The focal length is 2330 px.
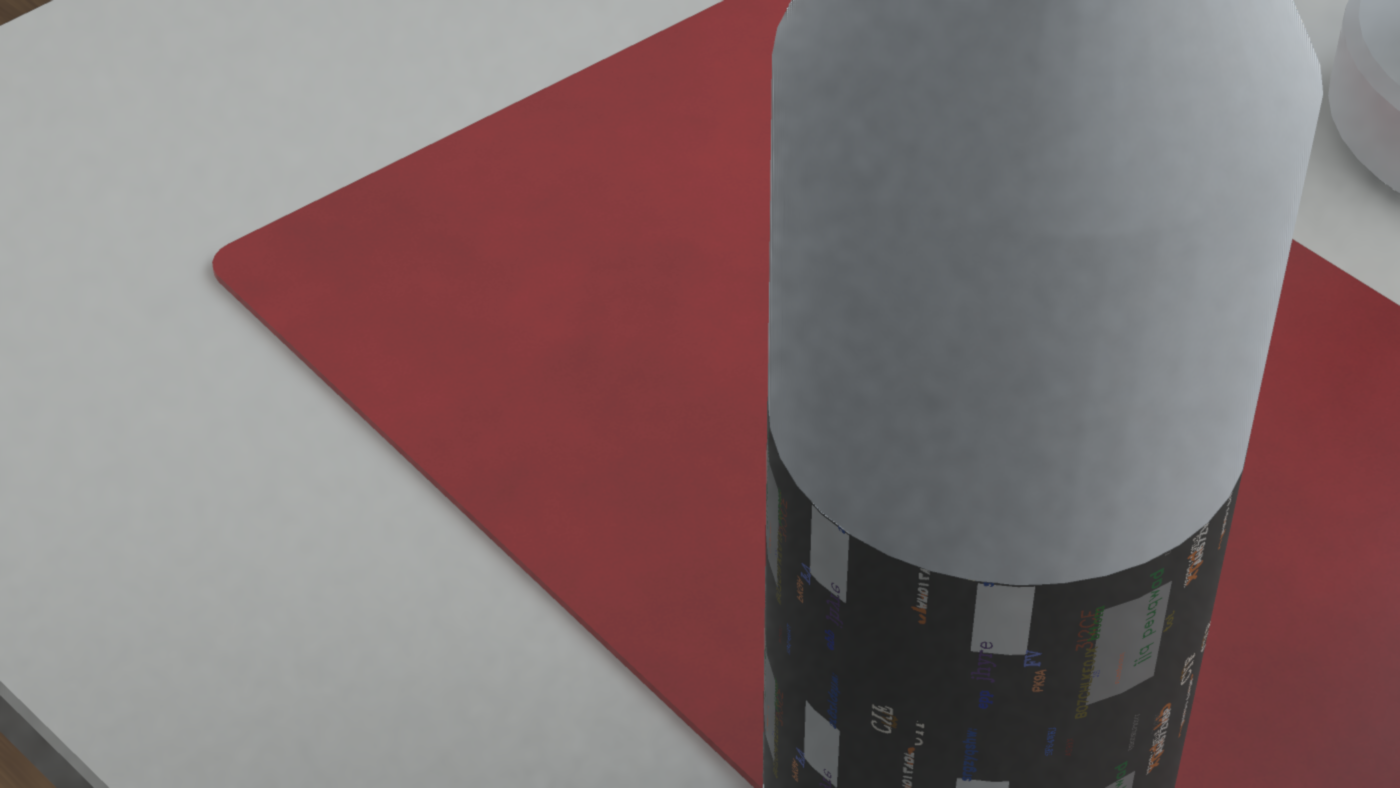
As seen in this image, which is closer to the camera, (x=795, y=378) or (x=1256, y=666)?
(x=795, y=378)

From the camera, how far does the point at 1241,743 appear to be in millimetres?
566

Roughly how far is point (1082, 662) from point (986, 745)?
0.027 m

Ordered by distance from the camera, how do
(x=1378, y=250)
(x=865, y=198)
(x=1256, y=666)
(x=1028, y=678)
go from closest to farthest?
1. (x=865, y=198)
2. (x=1028, y=678)
3. (x=1256, y=666)
4. (x=1378, y=250)

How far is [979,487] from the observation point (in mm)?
383

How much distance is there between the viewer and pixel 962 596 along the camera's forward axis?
1.318 feet

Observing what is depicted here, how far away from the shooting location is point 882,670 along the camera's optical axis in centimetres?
42.4

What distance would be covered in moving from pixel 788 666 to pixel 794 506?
1.82 inches

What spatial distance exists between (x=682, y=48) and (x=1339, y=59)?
21.2cm

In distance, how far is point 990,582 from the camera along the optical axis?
0.398 m

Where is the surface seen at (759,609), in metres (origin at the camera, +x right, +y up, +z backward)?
(0.015, -0.055, -0.598)

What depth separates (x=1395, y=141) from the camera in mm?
708

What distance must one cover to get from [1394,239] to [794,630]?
339 mm

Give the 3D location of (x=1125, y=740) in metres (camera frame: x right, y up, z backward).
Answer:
(0.080, -0.065, -0.438)

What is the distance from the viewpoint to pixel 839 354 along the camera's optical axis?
381 millimetres

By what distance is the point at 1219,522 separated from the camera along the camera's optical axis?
0.414 metres

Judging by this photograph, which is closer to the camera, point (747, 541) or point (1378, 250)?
point (747, 541)

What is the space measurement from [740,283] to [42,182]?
226 mm

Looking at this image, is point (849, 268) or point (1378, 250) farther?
point (1378, 250)

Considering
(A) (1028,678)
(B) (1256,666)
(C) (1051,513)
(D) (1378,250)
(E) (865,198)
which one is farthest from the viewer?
(D) (1378,250)

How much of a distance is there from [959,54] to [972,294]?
1.48 inches

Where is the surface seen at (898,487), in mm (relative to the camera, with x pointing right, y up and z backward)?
(33, -16, -390)

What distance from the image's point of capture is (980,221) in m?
0.346
